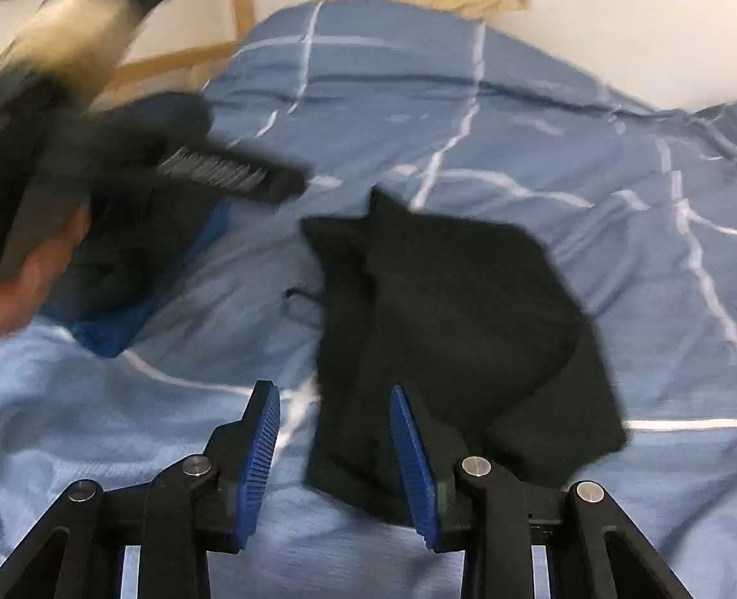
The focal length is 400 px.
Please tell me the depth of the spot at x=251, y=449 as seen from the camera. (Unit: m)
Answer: 0.085 metres
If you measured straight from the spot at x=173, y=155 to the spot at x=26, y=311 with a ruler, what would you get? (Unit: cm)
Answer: 8.4 centimetres
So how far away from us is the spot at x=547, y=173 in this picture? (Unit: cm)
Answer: 39.7 centimetres
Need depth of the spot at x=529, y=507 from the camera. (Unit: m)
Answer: 0.071 metres
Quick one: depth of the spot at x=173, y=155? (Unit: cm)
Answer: 9.9 centimetres
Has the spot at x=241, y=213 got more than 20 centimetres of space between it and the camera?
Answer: Yes
